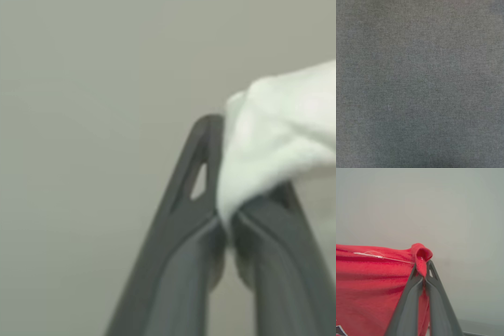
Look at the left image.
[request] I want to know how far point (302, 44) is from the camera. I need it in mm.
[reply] Its depth is about 283 millimeters.
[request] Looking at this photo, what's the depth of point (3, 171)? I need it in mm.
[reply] Estimated at 338 millimeters.
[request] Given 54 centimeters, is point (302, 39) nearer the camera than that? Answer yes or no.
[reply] Yes
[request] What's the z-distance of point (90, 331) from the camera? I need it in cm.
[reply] Estimated at 38.9 centimeters.
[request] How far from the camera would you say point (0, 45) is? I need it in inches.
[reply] 11.8 inches.
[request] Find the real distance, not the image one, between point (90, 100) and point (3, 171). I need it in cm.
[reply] The distance is about 7.4 centimeters.
